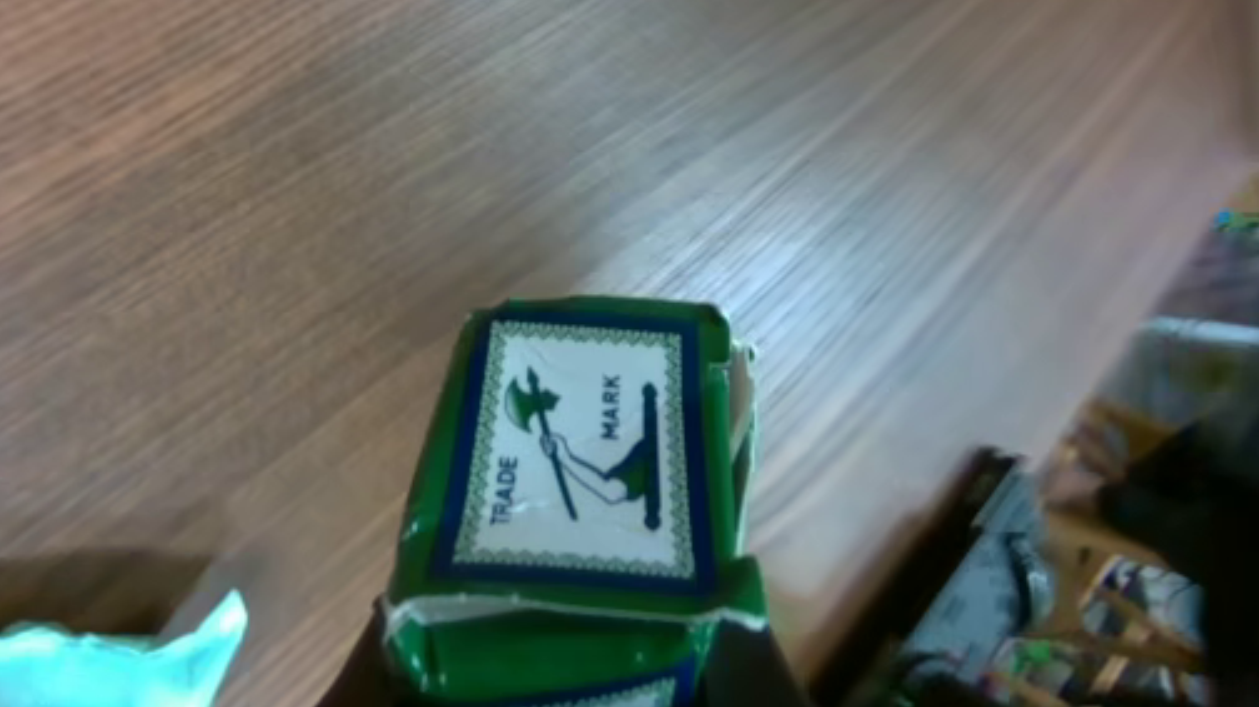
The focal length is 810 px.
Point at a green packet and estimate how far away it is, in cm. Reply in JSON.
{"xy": [573, 578], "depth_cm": 6.3}
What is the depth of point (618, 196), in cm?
27.9
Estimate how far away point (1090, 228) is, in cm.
47.6
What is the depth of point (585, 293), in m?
0.28
